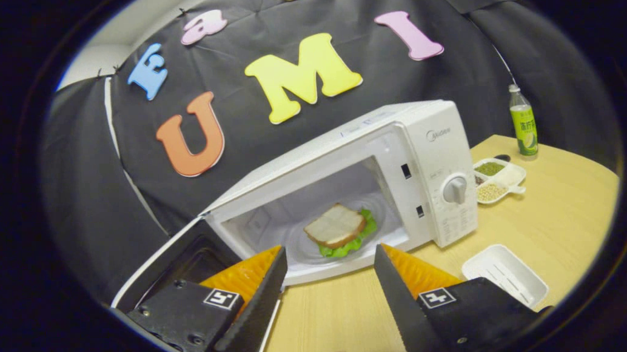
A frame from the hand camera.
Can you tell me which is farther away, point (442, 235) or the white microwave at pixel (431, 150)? point (442, 235)
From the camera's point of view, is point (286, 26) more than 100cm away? no
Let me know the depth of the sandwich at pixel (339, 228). about 35.8cm
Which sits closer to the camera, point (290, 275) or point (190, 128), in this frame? point (290, 275)
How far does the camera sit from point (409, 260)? about 11.0cm
